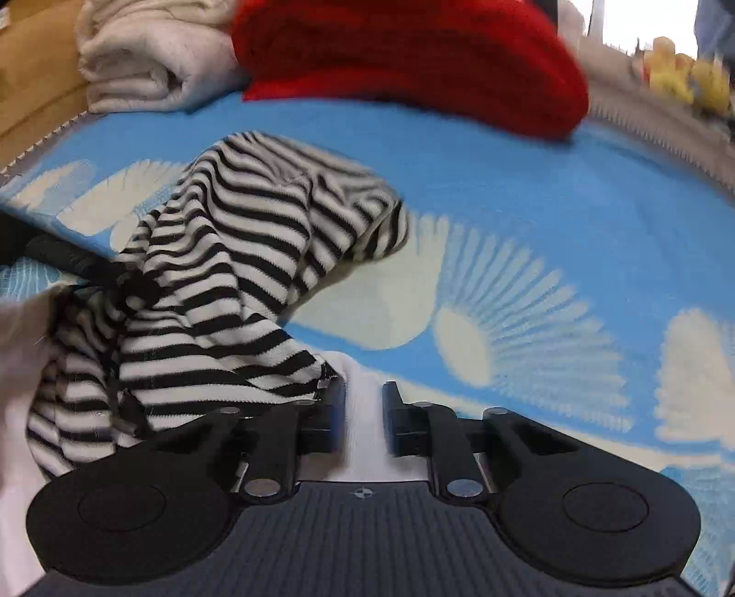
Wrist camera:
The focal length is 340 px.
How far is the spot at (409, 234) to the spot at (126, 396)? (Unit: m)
0.185
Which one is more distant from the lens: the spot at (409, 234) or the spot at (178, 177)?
spot at (178, 177)
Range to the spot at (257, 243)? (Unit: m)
0.169
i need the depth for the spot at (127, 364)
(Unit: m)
0.120
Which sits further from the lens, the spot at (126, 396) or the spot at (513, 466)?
spot at (126, 396)
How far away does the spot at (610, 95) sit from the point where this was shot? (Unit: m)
0.616
